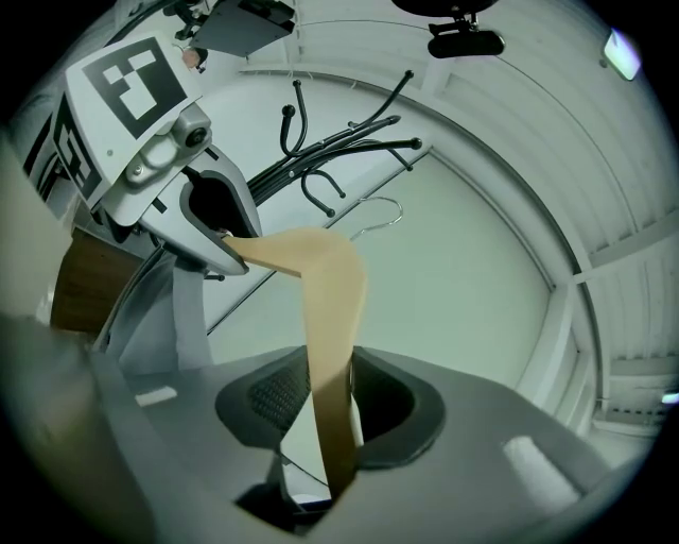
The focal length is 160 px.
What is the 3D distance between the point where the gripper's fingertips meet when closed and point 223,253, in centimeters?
10.7

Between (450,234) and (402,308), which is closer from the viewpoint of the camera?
(402,308)

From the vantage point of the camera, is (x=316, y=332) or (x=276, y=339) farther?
(x=276, y=339)

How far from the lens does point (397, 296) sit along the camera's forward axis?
73.7 cm

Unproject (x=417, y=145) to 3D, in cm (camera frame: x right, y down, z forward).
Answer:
(13.1, -20.4, 21.2)

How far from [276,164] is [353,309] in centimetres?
33.5

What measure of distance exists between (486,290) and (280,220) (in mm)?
1222

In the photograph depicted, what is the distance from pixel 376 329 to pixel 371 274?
0.260 metres

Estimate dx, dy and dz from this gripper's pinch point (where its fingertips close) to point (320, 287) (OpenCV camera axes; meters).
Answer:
(-0.005, -0.040, 0.003)

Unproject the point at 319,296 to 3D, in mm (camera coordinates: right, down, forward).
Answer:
(-13, 20, 108)

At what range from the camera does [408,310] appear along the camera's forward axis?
0.719 meters

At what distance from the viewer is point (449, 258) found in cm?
79.7

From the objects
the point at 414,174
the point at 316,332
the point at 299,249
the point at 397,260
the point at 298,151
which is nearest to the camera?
the point at 316,332

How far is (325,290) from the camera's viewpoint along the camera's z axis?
0.108 m

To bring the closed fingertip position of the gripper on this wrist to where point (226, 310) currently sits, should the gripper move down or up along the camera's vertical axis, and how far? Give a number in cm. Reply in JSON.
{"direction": "down", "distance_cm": 15.8}

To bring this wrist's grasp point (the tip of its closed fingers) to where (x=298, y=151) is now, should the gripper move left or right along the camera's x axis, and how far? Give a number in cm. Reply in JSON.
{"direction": "left", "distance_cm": 7.6}

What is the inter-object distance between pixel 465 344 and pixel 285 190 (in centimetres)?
120.0

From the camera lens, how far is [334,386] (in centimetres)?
8.4

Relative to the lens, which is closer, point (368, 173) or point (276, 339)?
point (276, 339)

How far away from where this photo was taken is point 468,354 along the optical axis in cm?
65.6

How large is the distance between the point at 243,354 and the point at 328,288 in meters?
0.793

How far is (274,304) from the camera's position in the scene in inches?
27.86

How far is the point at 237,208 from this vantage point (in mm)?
131

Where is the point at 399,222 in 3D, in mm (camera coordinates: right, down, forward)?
(339, -254, 846)

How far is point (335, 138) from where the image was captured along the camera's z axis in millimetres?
307

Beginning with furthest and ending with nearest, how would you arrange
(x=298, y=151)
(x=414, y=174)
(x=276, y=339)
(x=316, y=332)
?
(x=414, y=174)
(x=276, y=339)
(x=298, y=151)
(x=316, y=332)

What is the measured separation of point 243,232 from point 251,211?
0.022 meters
